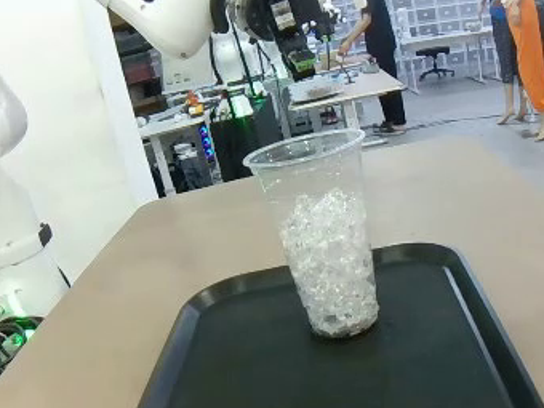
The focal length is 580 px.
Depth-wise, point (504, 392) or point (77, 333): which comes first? Point (504, 392), I think.
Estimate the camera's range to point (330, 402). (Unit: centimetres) Point (330, 402) sits about 35.4 centimetres away.
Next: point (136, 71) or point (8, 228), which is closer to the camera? Point (8, 228), I think.
